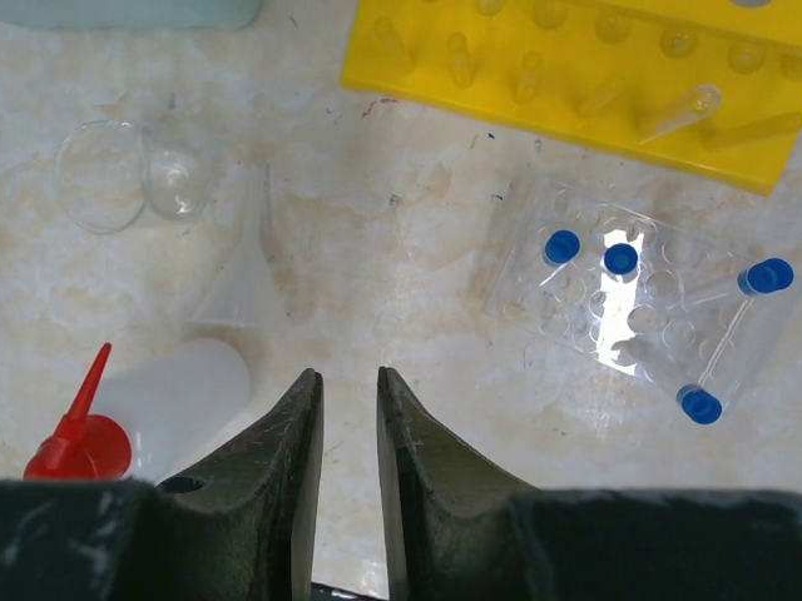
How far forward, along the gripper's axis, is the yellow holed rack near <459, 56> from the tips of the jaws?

16.9 cm.

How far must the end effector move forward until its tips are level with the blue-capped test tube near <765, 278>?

6.3 cm.

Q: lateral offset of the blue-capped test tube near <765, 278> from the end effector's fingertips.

16.2 cm to the right.

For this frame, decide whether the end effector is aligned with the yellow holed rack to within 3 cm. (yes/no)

No.

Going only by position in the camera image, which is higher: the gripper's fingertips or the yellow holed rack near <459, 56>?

The yellow holed rack near <459, 56>.

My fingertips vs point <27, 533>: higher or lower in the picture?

Higher.

